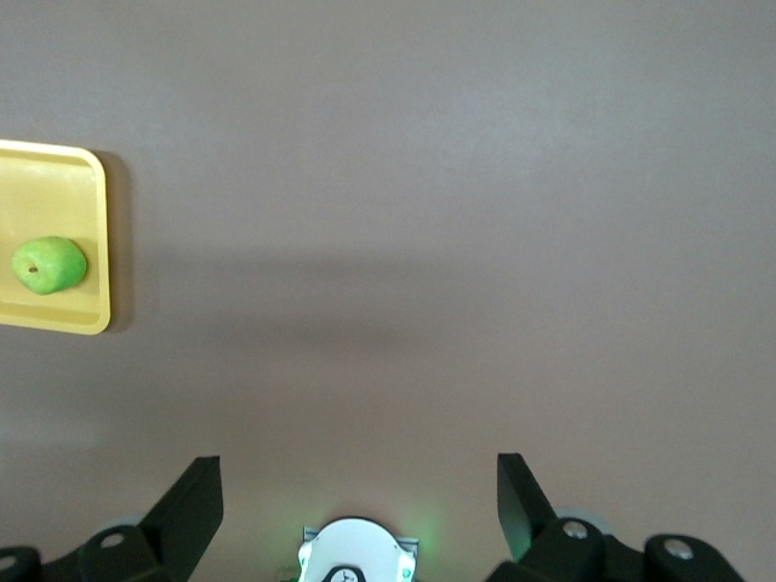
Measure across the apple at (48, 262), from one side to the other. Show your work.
Physical size ≈ 7.6 cm
Edges: (40, 238), (58, 292)
Apparent size = √((58 − 40)² + (292 − 238)²) = 57 px
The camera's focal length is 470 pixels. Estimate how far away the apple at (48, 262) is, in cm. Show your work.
Depth = focal length × physical size ÷ apparent size = 470 × 7.6 ÷ 57 = 62.7 cm
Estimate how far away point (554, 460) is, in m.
0.695
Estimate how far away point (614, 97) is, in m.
0.572
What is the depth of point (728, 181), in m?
0.582
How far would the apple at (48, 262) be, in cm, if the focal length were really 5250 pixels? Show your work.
Depth = focal length × physical size ÷ apparent size = 5250 × 7.6 ÷ 57 = 700.0 cm
